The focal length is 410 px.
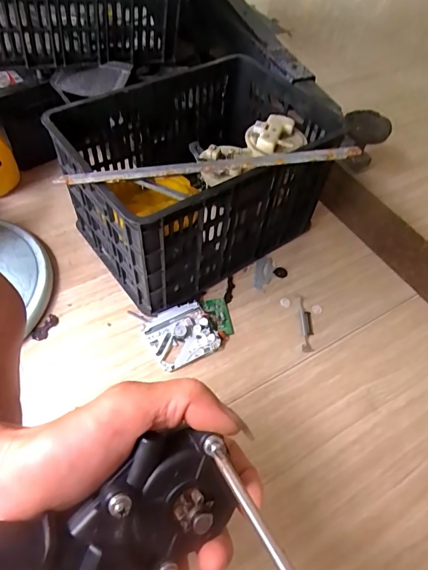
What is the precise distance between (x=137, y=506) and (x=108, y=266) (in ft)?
2.35

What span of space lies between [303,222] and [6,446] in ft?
2.65

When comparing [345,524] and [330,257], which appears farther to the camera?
[330,257]

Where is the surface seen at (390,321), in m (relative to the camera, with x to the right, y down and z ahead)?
(0.364, 0.076, 0.836)

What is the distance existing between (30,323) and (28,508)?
0.63 metres

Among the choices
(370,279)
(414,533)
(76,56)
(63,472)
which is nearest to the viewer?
(63,472)

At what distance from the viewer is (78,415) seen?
18.5 centimetres

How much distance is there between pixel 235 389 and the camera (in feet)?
2.38

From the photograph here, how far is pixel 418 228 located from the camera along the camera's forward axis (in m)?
1.02

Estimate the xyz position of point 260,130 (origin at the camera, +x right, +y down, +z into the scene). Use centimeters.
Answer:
(8.8, -28.9, 75.9)

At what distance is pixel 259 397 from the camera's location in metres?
0.72

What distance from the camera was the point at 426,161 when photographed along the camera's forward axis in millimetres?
1188

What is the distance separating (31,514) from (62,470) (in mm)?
29

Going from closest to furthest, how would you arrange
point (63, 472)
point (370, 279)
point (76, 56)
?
point (63, 472) → point (76, 56) → point (370, 279)

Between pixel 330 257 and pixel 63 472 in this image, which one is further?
pixel 330 257

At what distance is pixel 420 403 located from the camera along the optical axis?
731 mm

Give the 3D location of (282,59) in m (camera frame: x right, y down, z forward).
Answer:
(0.212, -0.701, 1.262)

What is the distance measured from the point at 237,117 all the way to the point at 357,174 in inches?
14.37

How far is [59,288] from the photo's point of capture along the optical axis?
82.0 cm

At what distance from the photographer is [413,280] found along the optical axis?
90.7 centimetres

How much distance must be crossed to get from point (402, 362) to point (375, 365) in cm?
5.2

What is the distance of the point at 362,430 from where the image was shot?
27.55 inches
